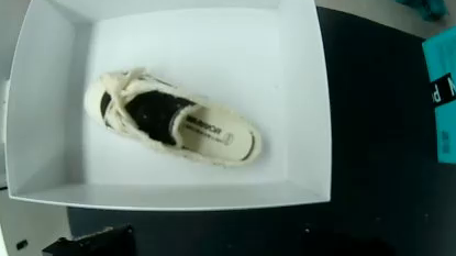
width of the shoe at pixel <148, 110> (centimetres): 8
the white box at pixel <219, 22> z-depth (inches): 13
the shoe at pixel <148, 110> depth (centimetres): 28
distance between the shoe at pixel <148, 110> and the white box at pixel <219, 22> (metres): 0.19
